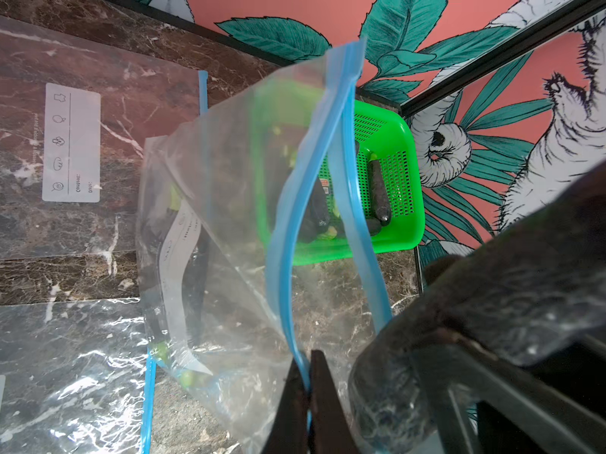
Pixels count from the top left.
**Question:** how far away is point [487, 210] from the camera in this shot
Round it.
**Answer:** 60 centimetres

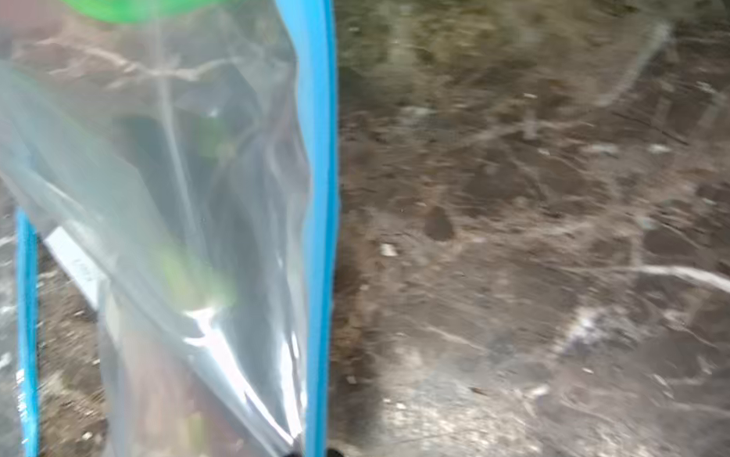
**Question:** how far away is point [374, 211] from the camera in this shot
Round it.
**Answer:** 29 centimetres

